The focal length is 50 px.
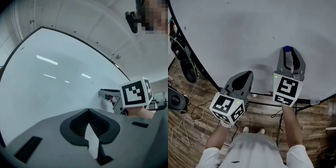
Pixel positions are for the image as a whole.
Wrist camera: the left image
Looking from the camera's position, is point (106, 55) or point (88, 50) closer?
point (88, 50)

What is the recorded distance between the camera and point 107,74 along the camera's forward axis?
0.999 ft

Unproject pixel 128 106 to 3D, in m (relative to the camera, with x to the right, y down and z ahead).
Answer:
(0.109, 0.057, 0.087)

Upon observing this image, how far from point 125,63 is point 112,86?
339.1cm

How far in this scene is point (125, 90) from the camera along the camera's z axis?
0.10 m

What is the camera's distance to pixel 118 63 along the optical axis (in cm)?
254.8

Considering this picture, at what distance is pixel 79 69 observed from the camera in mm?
216

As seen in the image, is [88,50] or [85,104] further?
[88,50]

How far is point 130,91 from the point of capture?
0.09 metres

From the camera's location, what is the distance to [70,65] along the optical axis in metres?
0.20

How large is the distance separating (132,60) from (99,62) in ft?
11.14

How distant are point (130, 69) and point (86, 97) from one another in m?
3.63

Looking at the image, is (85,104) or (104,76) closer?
(85,104)

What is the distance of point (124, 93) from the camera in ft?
0.33

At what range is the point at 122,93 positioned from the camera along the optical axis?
0.10 metres

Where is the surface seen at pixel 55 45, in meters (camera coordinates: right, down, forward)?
(-0.134, -0.177, 0.183)

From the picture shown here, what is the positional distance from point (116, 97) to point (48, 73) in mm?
245
